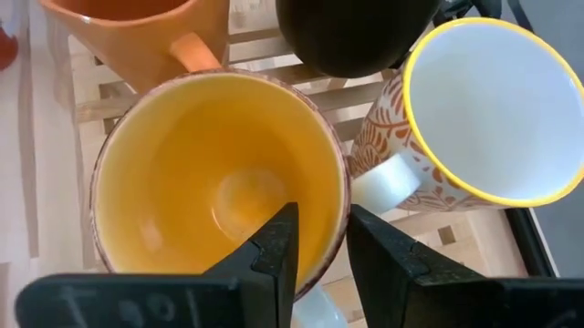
**Question:** Does the ray from the fingers go within 40 mm of the white patterned mug located at [494, 108]?
**Answer:** no

**Question:** Does the ray from the fingers go within 42 mm of the yellow mug located at [210, 182]?
**Answer:** no

**Question:** Does the TCP fall short of the white patterned mug located at [494, 108] after 30 mm along its heading?
**Answer:** yes

**Question:** Along the line the hand is pointing, how far ahead of the fingertips does the yellow mug located at [210, 182] lie in millimeters?
**Answer:** about 41 mm

